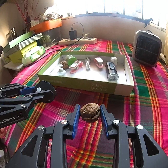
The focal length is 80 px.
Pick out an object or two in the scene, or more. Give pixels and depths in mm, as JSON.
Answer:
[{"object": "brown walnut", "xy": [90, 113], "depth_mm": 98}]

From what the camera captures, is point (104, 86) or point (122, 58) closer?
point (104, 86)

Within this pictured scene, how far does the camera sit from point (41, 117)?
146 mm

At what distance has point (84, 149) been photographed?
9.8 cm

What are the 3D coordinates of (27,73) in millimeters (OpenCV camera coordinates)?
(-253, -49, 287)

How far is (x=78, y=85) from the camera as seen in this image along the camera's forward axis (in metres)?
0.179

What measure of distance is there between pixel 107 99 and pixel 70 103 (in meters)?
0.081

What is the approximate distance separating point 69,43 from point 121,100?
475mm

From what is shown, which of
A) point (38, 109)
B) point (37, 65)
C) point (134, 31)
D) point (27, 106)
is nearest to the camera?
point (27, 106)

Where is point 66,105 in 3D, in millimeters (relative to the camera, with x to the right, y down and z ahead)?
(-38, 45, 164)

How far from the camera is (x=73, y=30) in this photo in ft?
1.406

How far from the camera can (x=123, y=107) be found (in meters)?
0.144

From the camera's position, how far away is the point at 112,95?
0.553 ft

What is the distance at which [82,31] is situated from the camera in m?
0.543

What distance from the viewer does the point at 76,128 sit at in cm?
7.9

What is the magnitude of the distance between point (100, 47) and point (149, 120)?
0.390m

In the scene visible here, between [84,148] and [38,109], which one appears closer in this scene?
[84,148]

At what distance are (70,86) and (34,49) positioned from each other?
0.366m
